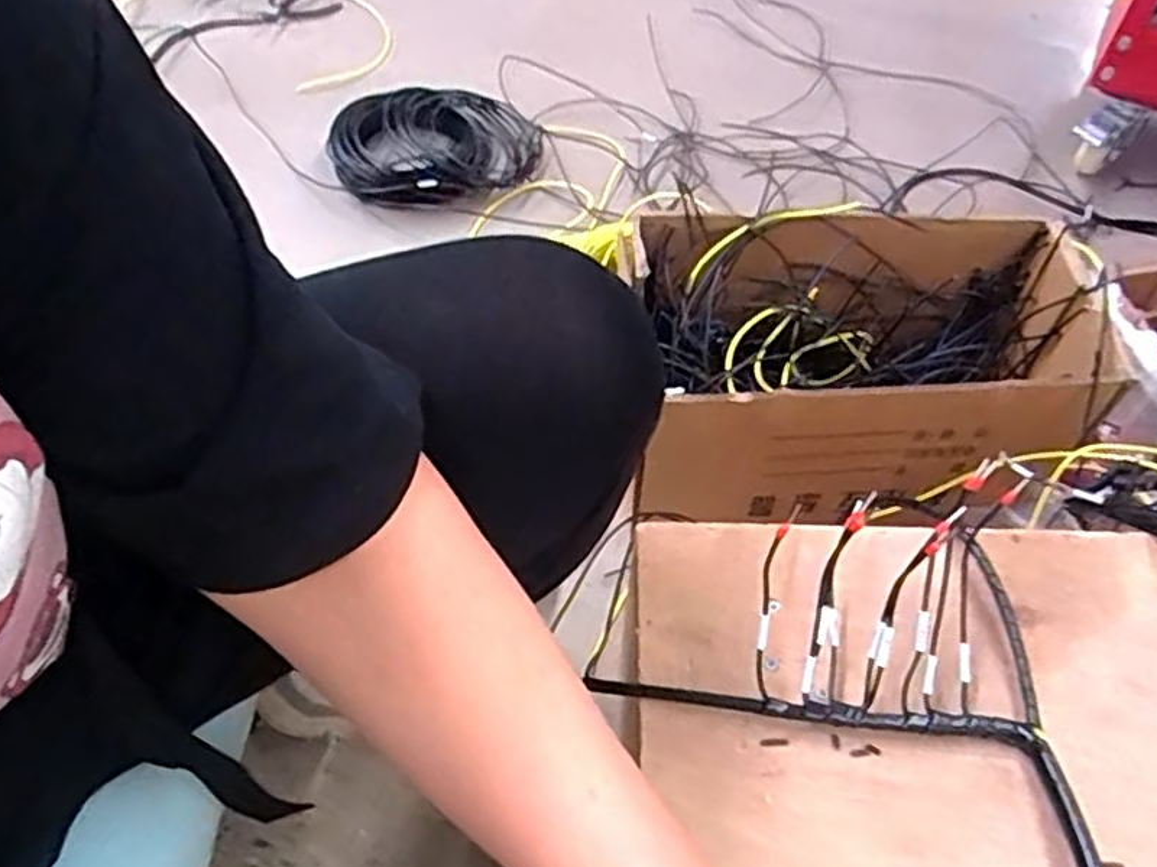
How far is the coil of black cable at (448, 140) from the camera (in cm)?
112.8
